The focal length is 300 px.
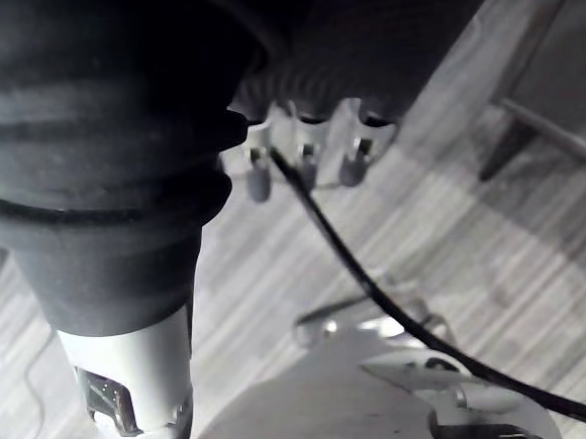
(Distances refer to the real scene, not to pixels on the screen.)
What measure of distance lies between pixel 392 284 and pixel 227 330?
36.1cm

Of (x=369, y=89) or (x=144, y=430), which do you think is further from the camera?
(x=369, y=89)

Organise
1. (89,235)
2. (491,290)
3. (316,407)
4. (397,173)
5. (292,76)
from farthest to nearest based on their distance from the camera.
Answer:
1. (397,173)
2. (491,290)
3. (316,407)
4. (292,76)
5. (89,235)

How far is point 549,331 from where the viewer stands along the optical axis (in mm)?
509

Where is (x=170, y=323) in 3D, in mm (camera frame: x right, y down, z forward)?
(-25, 21, 62)

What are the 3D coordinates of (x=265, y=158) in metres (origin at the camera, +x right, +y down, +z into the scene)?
(-0.013, -0.028, 0.141)

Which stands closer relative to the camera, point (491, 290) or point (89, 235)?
point (89, 235)

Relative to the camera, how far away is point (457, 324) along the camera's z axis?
549mm

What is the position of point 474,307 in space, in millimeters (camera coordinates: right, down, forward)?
(325, 158, 547)

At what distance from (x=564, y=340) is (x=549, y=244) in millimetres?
161

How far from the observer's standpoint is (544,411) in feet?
0.45

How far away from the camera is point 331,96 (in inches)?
3.35

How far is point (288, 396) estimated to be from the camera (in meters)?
0.11

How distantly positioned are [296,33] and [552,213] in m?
0.67

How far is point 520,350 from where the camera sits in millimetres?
514

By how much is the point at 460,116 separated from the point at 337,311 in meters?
0.46

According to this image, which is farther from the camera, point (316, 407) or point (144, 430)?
point (316, 407)

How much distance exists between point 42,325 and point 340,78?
964mm

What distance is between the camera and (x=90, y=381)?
60 millimetres

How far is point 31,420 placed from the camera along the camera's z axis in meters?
0.70

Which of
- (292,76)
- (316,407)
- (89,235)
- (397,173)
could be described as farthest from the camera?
(397,173)

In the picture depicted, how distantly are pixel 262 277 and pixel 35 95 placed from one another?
64.4 cm

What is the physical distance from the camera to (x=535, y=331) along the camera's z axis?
514 mm
